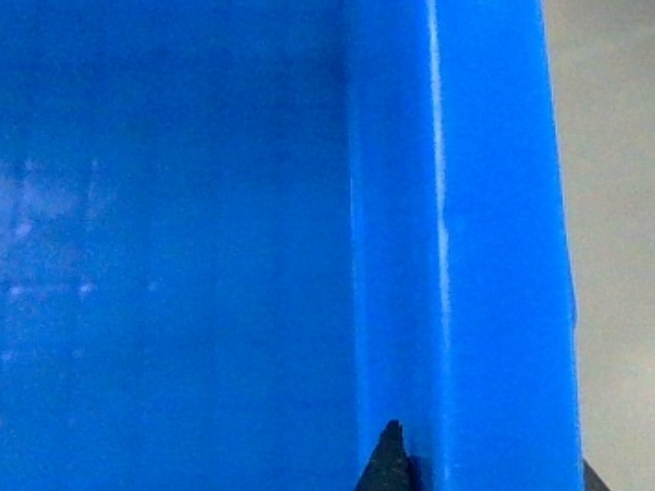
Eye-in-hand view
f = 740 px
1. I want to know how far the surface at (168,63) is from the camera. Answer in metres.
0.269 metres.
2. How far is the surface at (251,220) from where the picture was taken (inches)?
9.8 inches.
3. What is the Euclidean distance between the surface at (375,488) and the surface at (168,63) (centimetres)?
21.9 centimetres.
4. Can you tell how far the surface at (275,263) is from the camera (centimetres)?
24.3 centimetres.
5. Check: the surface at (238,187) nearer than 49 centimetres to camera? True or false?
True.
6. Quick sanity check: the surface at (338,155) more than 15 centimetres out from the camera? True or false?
True.
